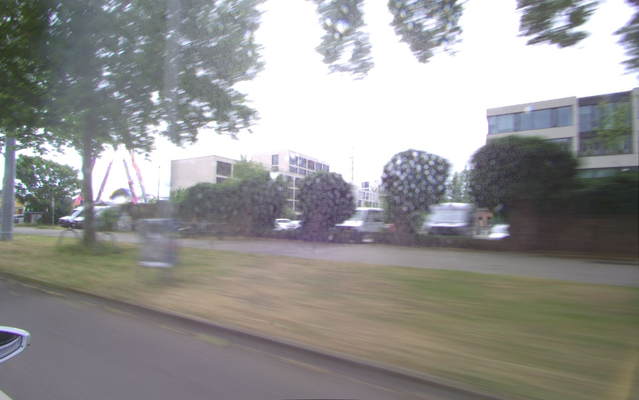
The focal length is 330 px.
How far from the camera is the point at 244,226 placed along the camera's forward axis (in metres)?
20.1

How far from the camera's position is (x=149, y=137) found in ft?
53.1

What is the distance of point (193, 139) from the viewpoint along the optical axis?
51.4ft

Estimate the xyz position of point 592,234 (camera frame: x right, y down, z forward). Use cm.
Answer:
(962, 95, 1152)

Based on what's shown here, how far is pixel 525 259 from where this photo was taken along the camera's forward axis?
1084 centimetres

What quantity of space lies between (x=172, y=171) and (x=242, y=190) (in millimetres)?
13434

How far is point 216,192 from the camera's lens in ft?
70.6

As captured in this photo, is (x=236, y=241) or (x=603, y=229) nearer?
(x=603, y=229)

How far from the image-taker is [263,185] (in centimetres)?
1917

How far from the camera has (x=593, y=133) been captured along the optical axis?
38884mm

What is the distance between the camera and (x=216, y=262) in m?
9.22

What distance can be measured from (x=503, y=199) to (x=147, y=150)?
16565mm

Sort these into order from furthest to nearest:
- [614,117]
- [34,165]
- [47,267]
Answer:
[34,165]
[614,117]
[47,267]

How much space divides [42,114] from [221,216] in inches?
403

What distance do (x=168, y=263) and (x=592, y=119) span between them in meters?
49.5

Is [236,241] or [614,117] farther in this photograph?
[614,117]

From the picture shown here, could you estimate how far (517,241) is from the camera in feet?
41.3

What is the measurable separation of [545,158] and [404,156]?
5.50 m

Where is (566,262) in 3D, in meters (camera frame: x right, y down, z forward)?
(7.66, 1.67, 10.12)

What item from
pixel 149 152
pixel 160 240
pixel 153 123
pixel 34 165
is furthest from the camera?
pixel 34 165

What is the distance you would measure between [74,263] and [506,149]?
1464 cm

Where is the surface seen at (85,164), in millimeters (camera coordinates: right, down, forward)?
(-8470, -1453, 11784)

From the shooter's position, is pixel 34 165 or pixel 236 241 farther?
pixel 34 165
